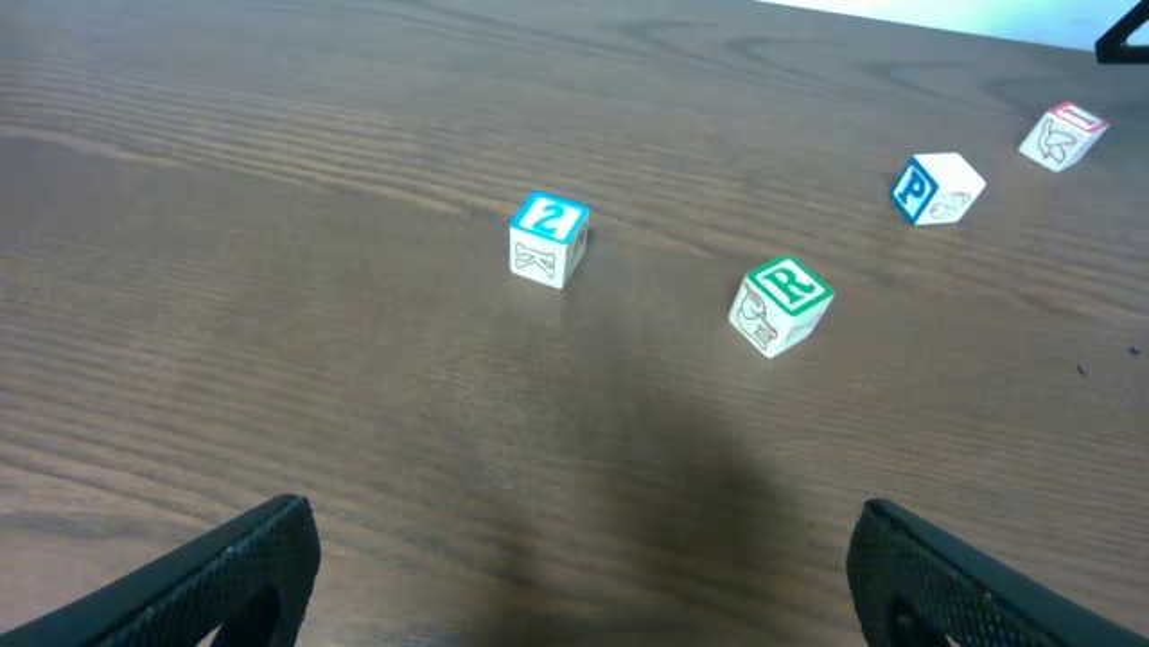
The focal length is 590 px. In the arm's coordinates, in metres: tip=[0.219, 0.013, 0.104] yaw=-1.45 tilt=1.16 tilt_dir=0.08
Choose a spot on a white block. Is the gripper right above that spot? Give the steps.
White block: at (1070, 128)
Where the gripper would land: below the picture
Offset right in the picture ≈ 0.323 m
Offset up in the picture ≈ 0.300 m
Picture right, in the arm's axes = (cos(yaw), sin(yaw)) = (cos(-1.45), sin(-1.45)) = (0.121, -0.993)
Picture up, in the arm's axes = (-sin(yaw), cos(yaw)) = (0.993, 0.121)
Move = offset right · picture right + offset up · picture up = 0.323 · (0.121, -0.993) + 0.300 · (0.993, 0.121) = (0.337, -0.284) m
New position = tip + move = (0.219, 0.013) + (0.337, -0.284) = (0.556, -0.271) m
Distance to move = √(0.337² + (-0.284)²) = 0.441 m
Lined up (within 0.02 m)? 0.441 ≥ 0.02, so no
